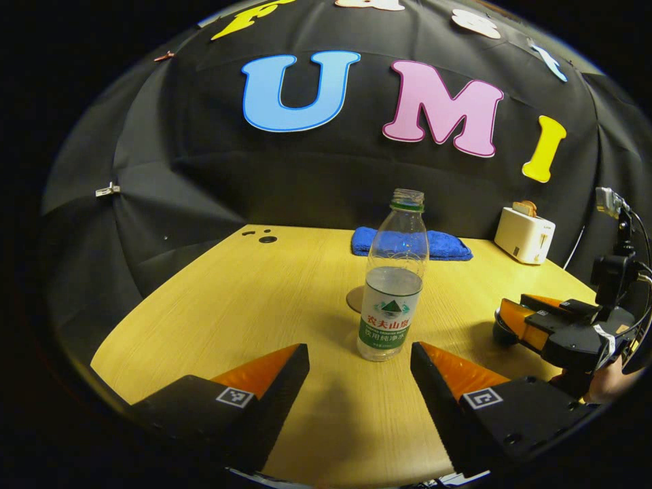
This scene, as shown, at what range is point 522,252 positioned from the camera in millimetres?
480

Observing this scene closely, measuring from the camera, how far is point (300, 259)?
52.4 centimetres

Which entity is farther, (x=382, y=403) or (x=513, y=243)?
(x=513, y=243)

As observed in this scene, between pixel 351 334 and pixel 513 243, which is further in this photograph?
pixel 513 243

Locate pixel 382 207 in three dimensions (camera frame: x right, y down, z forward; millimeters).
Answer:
(170, -129, 633)

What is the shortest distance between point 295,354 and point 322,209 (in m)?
0.569

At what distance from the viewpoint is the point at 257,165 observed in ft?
1.934

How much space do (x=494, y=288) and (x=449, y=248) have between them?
188 mm

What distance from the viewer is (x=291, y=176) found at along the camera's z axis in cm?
60.5

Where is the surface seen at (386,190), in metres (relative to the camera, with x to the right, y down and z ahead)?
(0.174, -0.182, 0.601)

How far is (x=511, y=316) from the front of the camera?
0.205 meters

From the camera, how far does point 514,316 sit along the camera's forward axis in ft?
0.655

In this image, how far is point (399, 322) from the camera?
0.695 ft

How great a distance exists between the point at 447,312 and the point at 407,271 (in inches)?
8.85

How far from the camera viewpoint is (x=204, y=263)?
49.7 cm

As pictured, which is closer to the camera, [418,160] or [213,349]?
[213,349]

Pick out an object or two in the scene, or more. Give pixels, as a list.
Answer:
- water bottle (392, 298)

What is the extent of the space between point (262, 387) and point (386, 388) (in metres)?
0.193
